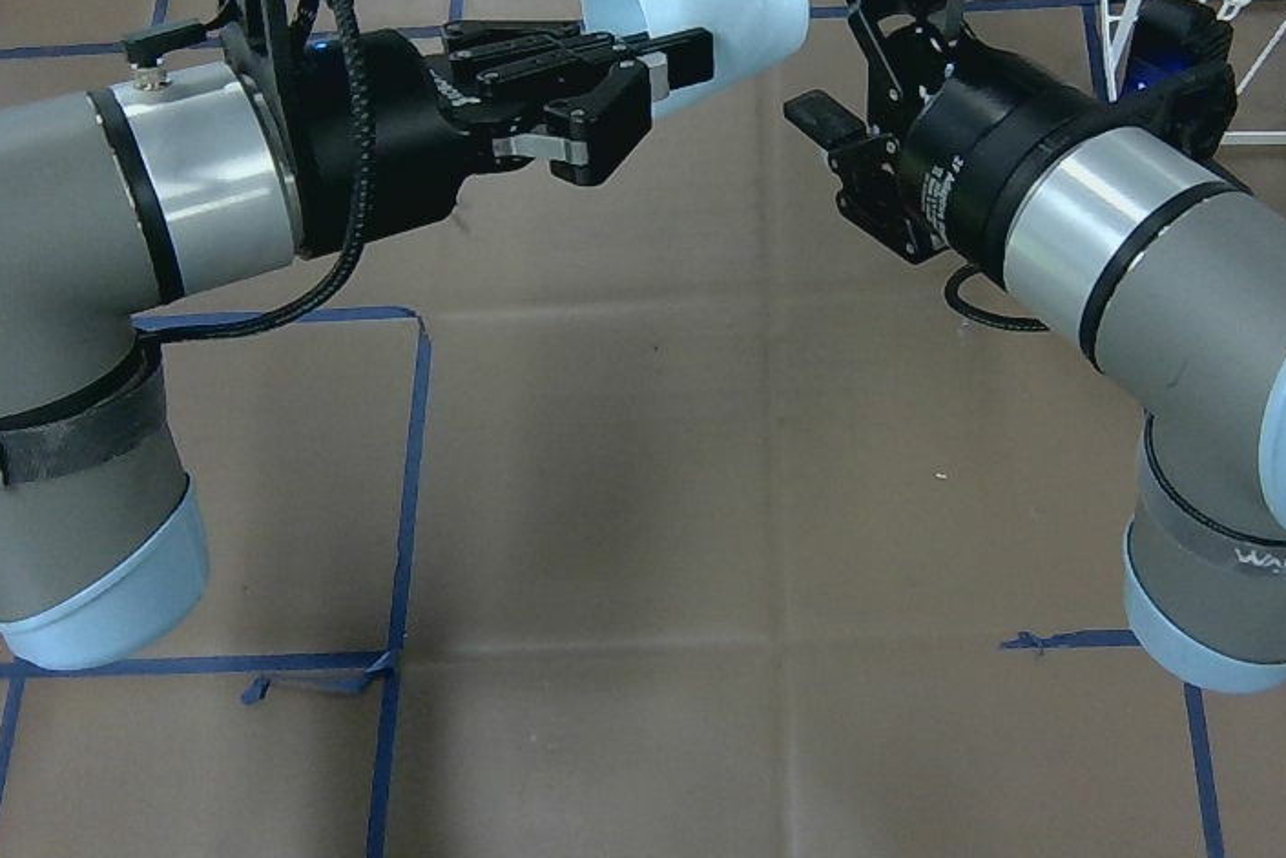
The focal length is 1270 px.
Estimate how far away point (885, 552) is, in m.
0.81
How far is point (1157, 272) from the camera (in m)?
0.40
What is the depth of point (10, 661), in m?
0.81
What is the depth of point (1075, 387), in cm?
84.4
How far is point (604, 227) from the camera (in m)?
0.92
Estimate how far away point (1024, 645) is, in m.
0.78
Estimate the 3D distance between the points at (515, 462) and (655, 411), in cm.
9.9
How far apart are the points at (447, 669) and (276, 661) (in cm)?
11.0
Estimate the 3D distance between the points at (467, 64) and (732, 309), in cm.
41.4
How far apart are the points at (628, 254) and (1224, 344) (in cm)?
57.4
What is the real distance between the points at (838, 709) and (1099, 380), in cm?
27.5
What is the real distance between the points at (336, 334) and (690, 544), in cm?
29.7
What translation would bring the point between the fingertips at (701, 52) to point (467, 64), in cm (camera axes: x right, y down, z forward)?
-8.8, 1.5, -5.0
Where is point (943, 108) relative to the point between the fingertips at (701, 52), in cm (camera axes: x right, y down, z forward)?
9.1, 3.7, -8.1
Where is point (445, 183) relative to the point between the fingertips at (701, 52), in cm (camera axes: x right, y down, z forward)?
-8.9, 6.4, -8.1
